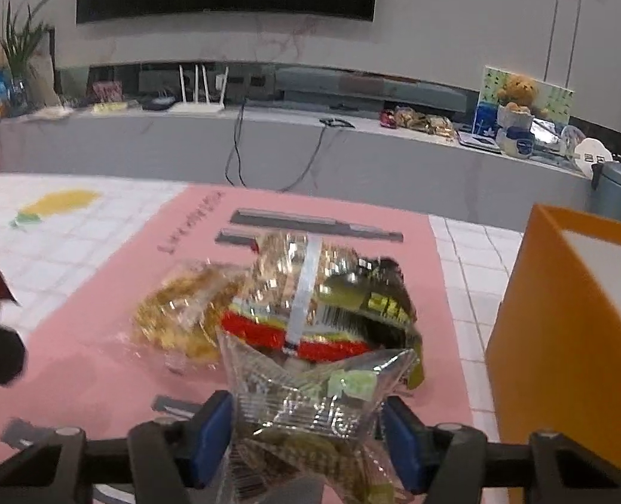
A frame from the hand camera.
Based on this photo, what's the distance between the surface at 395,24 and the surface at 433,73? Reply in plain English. I get 0.2 m.
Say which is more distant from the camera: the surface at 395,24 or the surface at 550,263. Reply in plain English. The surface at 395,24, it's more distant.
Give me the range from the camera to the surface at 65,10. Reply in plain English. It's about 1.5 m away.
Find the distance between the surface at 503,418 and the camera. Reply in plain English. Around 0.2 m.
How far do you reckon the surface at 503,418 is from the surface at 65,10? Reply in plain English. Estimated: 2.1 m.
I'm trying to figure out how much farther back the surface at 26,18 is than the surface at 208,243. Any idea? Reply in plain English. 1.2 m more distance.
